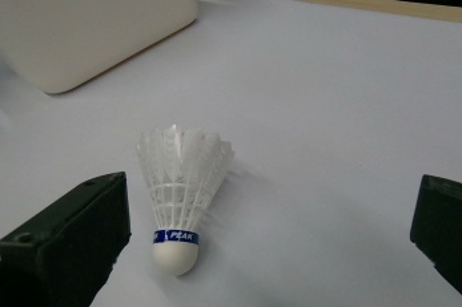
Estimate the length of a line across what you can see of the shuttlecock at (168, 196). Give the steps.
Physical size ≈ 6.7 cm
Endpoints: (153, 241), (192, 129)
Size in pixels = √((192 − 153)² + (241 − 129)²) = 119 px
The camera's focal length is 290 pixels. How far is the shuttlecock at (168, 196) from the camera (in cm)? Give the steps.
Depth = focal length × physical size / size in pixels = 290 × 6.7 / 119 = 16.3 cm
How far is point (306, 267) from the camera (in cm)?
15.7
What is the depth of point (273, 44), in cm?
33.9
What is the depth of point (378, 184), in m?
0.184
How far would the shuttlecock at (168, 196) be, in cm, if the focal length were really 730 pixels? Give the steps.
Depth = focal length × physical size / size in pixels = 730 × 6.7 / 119 = 41.1 cm
